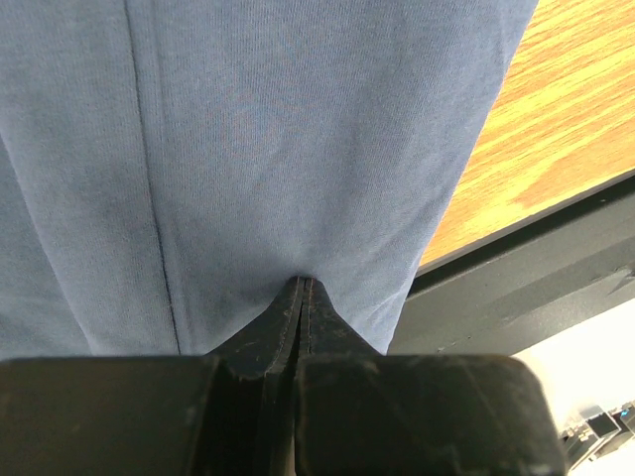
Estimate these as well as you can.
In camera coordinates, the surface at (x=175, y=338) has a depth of 14.7 cm.
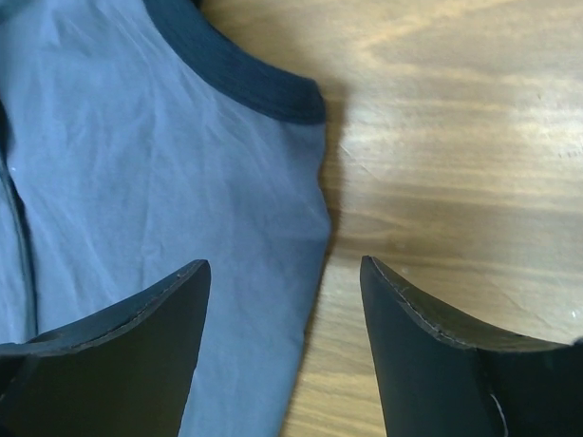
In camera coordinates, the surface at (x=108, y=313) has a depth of 9.2 cm.
